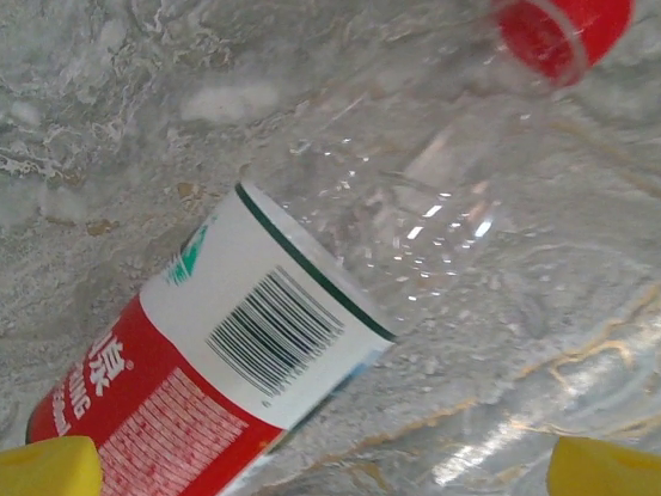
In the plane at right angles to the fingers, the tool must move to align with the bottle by 0 centimeters to the left and 3 centimeters up.
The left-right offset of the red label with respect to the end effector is 4 centimeters to the left.
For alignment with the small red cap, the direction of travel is right.
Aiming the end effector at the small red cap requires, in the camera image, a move up.
